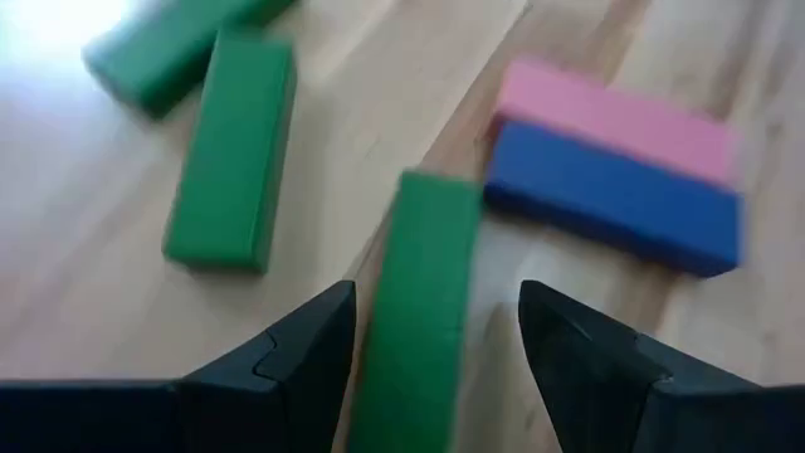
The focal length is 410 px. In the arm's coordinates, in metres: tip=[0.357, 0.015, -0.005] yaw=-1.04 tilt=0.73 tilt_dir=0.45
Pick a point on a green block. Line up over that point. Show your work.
Green block: at (421, 302)
Going straight down, the gripper lands at: (443, 301)
Error right in the picture ≈ -0.005 m
Error up in the picture ≈ -0.001 m
Picture right, in the arm's axes = (cos(yaw), sin(yaw)) = (cos(-1.04), sin(-1.04)) = (0.506, -0.862)
Picture up, in the arm's axes = (-sin(yaw), cos(yaw)) = (0.862, 0.506)
Move = error right · picture right + error up · picture up = -0.005 · (0.506, -0.862) + (-0.001) · (0.862, 0.506) = (-0.003, 0.004) m
Target = tip + move = (0.357, 0.015) + (-0.003, 0.004) = (0.354, 0.019) m
Distance to move = √((-0.003)² + 0.004²) = 0.005 m
Lined up before the move (within 0.02 m)? 0.005 < 0.02, so yes
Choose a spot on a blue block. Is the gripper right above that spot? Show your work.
Blue block: at (616, 208)
Going straight down, the gripper lands at: (443, 301)
Error right in the picture ≈ 0.050 m
Error up in the picture ≈ 0.026 m
Picture right, in the arm's axes = (cos(yaw), sin(yaw)) = (cos(-1.04), sin(-1.04)) = (0.506, -0.862)
Picture up, in the arm's axes = (-sin(yaw), cos(yaw)) = (0.862, 0.506)
Move = error right · picture right + error up · picture up = 0.050 · (0.506, -0.862) + 0.026 · (0.862, 0.506) = (0.048, -0.030) m
Target = tip + move = (0.357, 0.015) + (0.048, -0.030) = (0.405, -0.015) m
Distance to move = √(0.048² + (-0.030)²) = 0.057 m
Lined up (within 0.02 m)? 0.057 ≥ 0.02, so no
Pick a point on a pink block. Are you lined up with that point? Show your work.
Pink block: at (616, 120)
Going straight down, the gripper lands at: (443, 301)
Error right in the picture ≈ 0.057 m
Error up in the picture ≈ 0.057 m
Picture right, in the arm's axes = (cos(yaw), sin(yaw)) = (cos(-1.04), sin(-1.04)) = (0.506, -0.862)
Picture up, in the arm's axes = (-sin(yaw), cos(yaw)) = (0.862, 0.506)
Move = error right · picture right + error up · picture up = 0.057 · (0.506, -0.862) + 0.057 · (0.862, 0.506) = (0.078, -0.020) m
Target = tip + move = (0.357, 0.015) + (0.078, -0.020) = (0.435, -0.005) m
Distance to move = √(0.078² + (-0.020)²) = 0.081 m
Lined up (within 0.02 m)? 0.081 ≥ 0.02, so no
